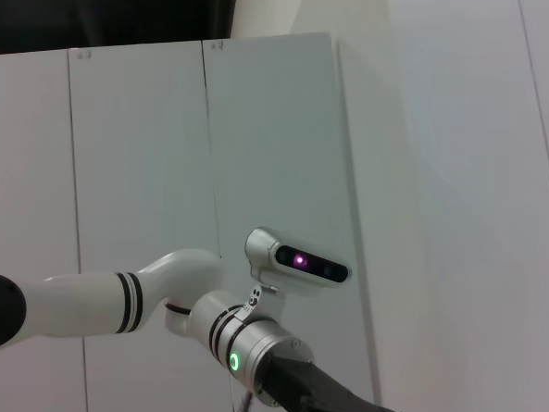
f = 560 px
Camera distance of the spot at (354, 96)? 115.2 cm
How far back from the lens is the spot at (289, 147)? 120.0 cm
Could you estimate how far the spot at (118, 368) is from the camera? 118.3 cm
